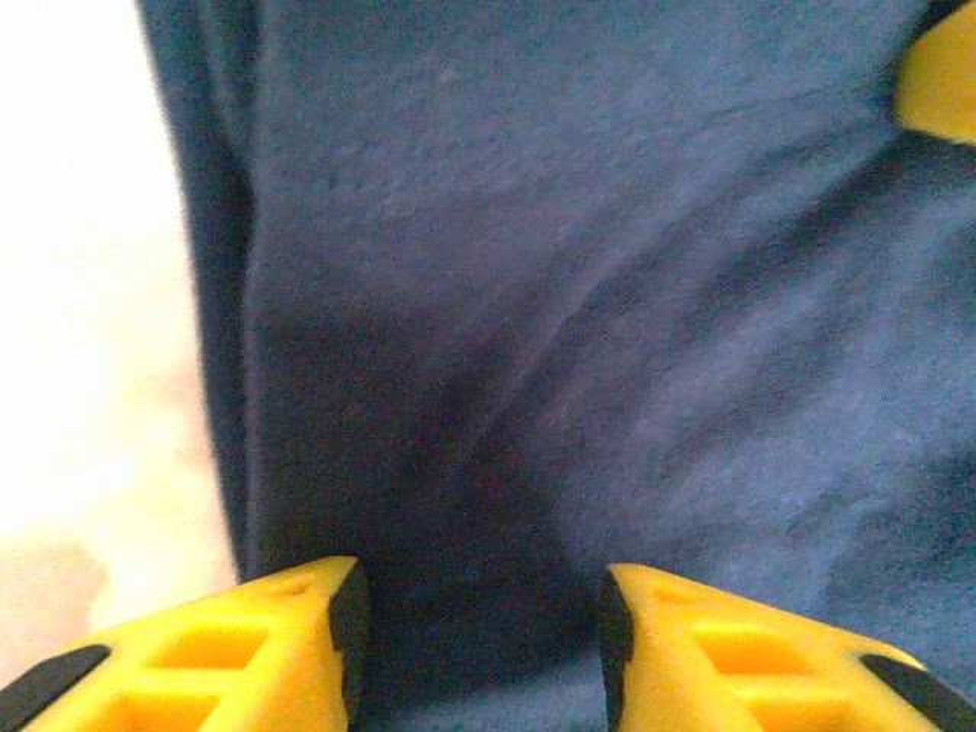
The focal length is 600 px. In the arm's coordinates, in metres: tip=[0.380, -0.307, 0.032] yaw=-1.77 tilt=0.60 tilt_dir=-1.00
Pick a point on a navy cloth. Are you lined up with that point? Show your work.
Navy cloth: pixel (577, 288)
Going straight down, the gripper lands at: (462, 572)
Gap right in the picture: about 0.019 m
Gap up in the picture: about 0.048 m
Picture right, in the arm's axes = (cos(yaw), sin(yaw)) = (cos(-1.77), sin(-1.77)) = (-0.198, -0.980)
Picture up, in the arm's axes = (-sin(yaw), cos(yaw)) = (0.980, -0.198)
Move = gap right * picture right + gap up * picture up = 0.019 * (-0.198, -0.980) + 0.048 * (0.980, -0.198) = (0.043, -0.028) m
Target = tip + move = (0.380, -0.307) + (0.043, -0.028) = (0.423, -0.335) m
Length of the move = sqrt(0.043^2 + (-0.028)^2) = 0.051 m
Lined up (within 0.02 m)? 0.051 >= 0.02, so no
